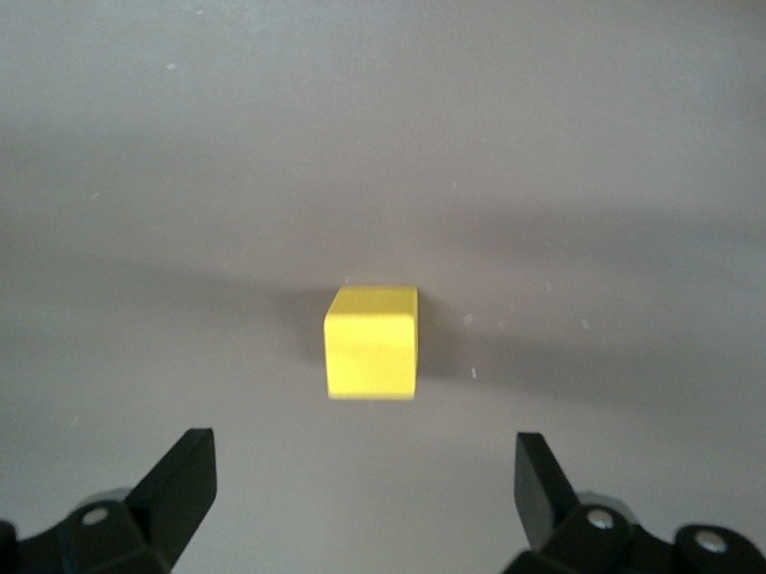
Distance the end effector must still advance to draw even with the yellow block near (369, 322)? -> ~11.0 centimeters
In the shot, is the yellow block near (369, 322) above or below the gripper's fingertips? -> above
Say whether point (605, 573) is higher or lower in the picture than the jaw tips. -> lower
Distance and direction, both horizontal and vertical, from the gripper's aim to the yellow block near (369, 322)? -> left by 0.6 centimeters, then up by 1.4 centimeters
